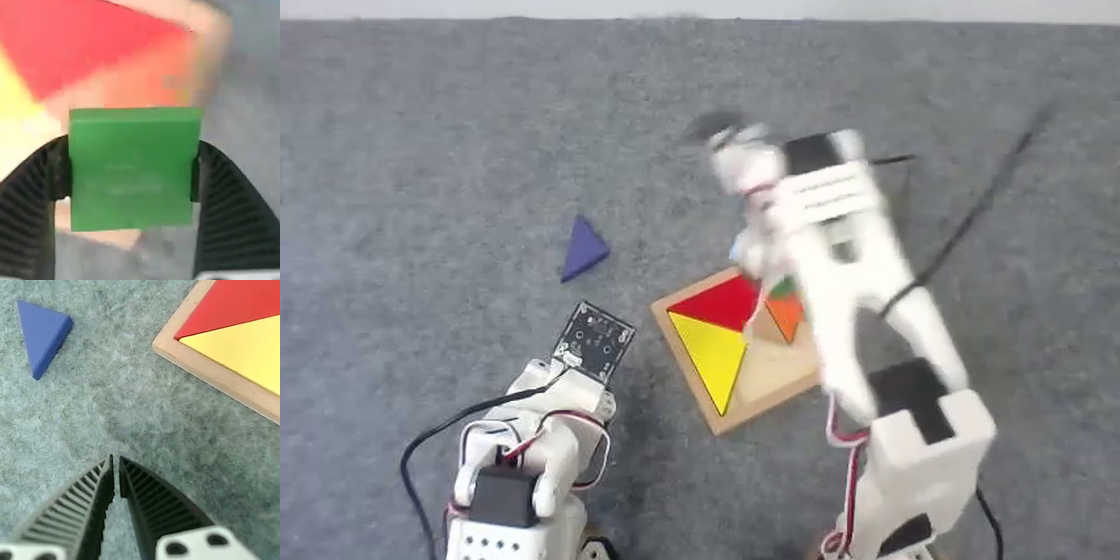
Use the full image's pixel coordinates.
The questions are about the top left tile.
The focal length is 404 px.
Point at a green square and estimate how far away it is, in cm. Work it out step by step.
Location: (131, 142)
Opposite edges: (134, 107), (137, 228)
Size in pixels = sqrt((137 - 134)^2 + (228 - 107)^2) = 121 px
Actual size ≈ 3.9 cm
Distance = focal length * actual size / size in pixels = 404 * 3.9 / 121 = 13.0 cm
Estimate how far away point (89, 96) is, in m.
0.176
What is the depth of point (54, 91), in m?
0.176
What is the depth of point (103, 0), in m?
0.162
